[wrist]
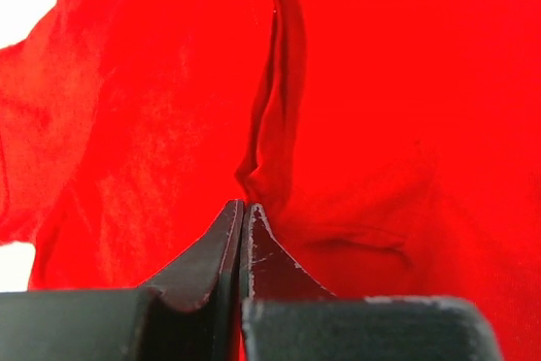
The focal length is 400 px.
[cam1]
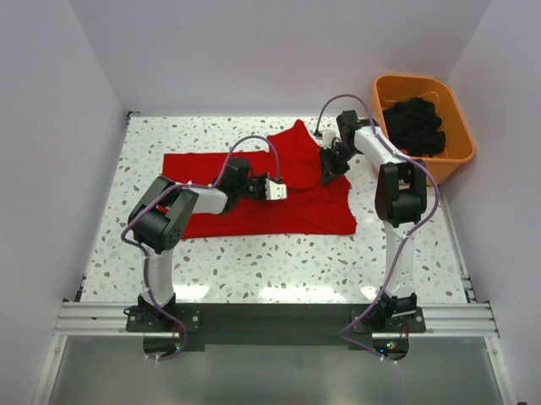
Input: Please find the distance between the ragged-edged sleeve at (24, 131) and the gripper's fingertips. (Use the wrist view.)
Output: 22.4 cm
